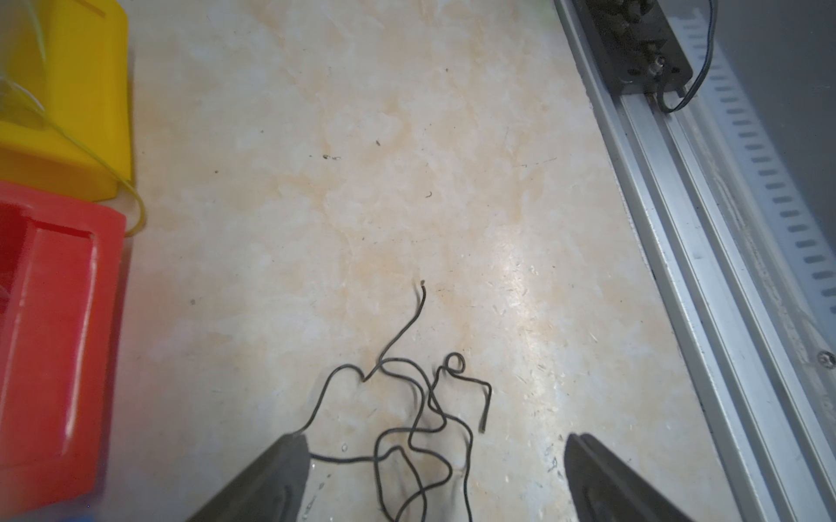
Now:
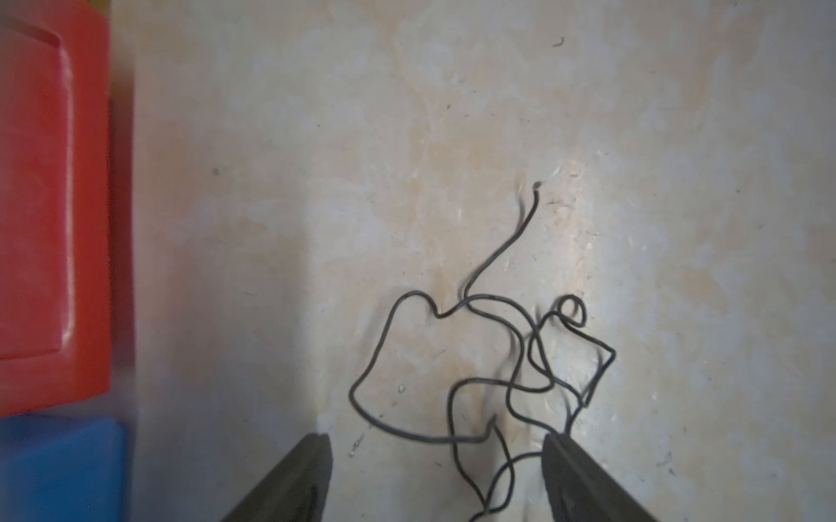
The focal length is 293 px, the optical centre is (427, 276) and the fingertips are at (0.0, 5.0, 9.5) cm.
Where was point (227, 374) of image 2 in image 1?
[194, 464]
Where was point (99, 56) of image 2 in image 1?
[118, 238]
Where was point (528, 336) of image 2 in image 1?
[426, 386]
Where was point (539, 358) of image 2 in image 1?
[433, 402]
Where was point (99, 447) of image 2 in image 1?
out of view
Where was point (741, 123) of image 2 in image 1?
[545, 227]
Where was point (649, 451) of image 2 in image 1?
[540, 460]
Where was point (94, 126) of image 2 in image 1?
[111, 285]
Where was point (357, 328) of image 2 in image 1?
[304, 403]
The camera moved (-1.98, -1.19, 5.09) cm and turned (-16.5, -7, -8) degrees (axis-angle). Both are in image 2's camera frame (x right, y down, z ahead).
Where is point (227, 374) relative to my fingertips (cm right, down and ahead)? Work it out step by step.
Match in image 1: (194, 464)
Lens distortion: small, but non-square pixels can throw off triangulation
Estimated depth: about 11.7 cm
Right of the camera: about -8.0 cm
Down from the camera: about 3.7 cm
From the fingertips = (right, down, depth) - fingertips = (-8.0, 3.7, 11.7) - (0.0, 5.0, 9.5) = (-8.0, -1.3, 2.2) cm
Between the fingers? no
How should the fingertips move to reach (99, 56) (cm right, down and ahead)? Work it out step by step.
Match in image 1: (118, 238)
Lens distortion: small
Corrected for the turn = (118, 238) rotated by (16.5, 7, 8) degrees = (174, 115)
Shift in x = 174 - 99 = 75 px
Pixels from centre = 174 - 427 = -253 px
Depth = (focal length * move right - pixels from centre * move ahead) / shift = (293 * (-1.98) - (-253) * 5.09) / 75 = (-580.14 - (-1287.77)) / 75 = 707.63 / 75 = 9.4 cm
Right of the camera: about -10.5 cm
Down from the camera: about -6.7 cm
From the fingertips = (right, down, depth) - fingertips = (-10.5, -6.7, 9.4) - (0.0, 5.0, 9.5) = (-10.5, -11.7, -0.1) cm
Between the fingers? no
